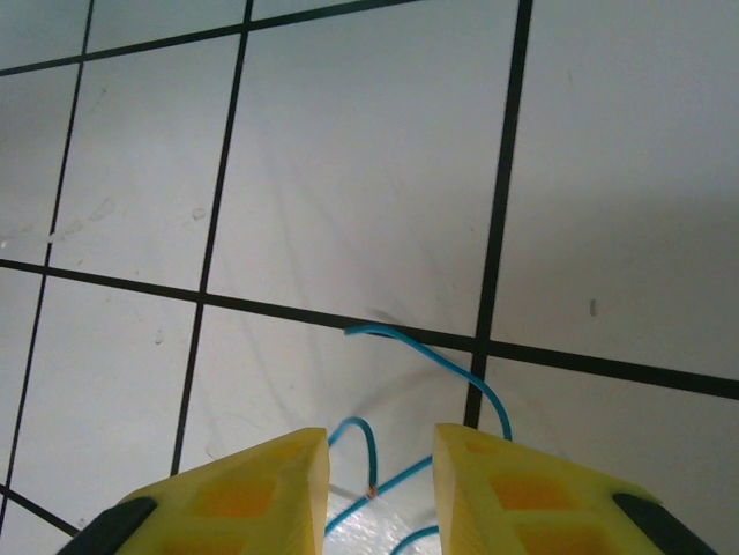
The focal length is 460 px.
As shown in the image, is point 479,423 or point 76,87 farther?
point 76,87

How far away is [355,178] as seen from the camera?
0.139 metres

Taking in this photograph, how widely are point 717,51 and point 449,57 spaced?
63 millimetres

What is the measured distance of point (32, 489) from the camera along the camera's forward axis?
0.194 m

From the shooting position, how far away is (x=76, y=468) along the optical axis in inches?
7.19

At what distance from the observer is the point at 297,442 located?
0.082 metres

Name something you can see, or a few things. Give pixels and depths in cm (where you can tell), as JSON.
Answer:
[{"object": "blue cable", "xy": [443, 360]}, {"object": "tiled table", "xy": [348, 174], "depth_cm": 14.0}]

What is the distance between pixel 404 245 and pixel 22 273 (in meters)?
0.195

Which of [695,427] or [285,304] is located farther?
[285,304]

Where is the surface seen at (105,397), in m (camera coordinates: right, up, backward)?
(-0.105, -0.045, -0.179)

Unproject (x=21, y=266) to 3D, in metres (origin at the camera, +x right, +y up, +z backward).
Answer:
(-0.166, 0.008, -0.216)

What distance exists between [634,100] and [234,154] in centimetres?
12.3

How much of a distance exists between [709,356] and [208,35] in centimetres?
19.1

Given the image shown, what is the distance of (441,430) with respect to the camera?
0.086m

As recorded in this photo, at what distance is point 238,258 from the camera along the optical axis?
0.156m

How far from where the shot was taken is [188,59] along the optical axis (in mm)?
178

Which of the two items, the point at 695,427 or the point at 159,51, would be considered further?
the point at 159,51

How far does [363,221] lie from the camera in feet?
0.446
